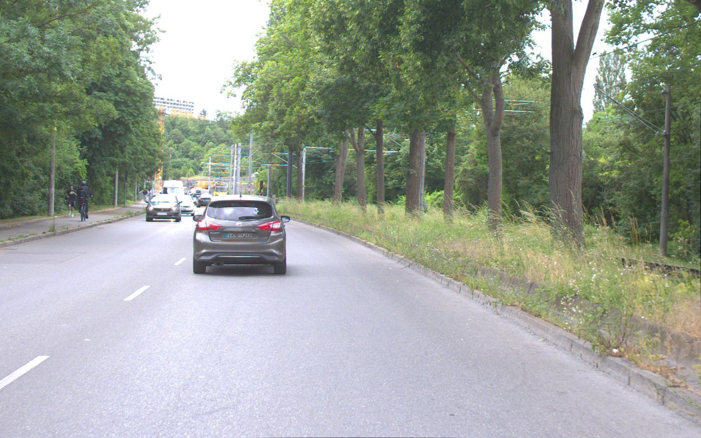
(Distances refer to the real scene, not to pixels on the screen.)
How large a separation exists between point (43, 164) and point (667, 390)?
171 feet

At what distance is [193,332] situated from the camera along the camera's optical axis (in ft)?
45.1

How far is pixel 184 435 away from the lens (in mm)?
7873

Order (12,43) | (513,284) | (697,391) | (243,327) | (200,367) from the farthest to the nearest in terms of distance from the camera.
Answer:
(12,43) > (513,284) > (243,327) > (200,367) > (697,391)

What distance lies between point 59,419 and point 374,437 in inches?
84.2

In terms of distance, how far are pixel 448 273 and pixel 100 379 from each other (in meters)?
13.2

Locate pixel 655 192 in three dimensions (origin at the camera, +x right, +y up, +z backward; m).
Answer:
(14.76, 1.04, -60.03)

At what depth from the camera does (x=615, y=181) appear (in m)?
72.4

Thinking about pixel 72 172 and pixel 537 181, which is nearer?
pixel 72 172

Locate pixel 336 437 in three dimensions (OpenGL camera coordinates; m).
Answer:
(-0.07, -1.39, -7.83)

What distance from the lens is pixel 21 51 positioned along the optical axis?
33732mm

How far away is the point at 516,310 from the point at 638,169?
48.1 m

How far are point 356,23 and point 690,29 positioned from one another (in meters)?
34.2

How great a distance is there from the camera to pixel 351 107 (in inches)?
1765

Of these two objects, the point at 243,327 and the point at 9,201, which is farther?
the point at 9,201

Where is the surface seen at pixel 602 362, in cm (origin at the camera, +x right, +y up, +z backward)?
(231, -134, -1137)

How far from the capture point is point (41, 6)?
42291mm

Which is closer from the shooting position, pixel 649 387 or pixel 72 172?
pixel 649 387

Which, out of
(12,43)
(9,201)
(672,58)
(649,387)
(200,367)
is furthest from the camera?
(672,58)

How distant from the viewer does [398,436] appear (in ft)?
26.0

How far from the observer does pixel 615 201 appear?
68710 mm

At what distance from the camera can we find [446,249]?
26.4m

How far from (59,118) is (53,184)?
1164 centimetres
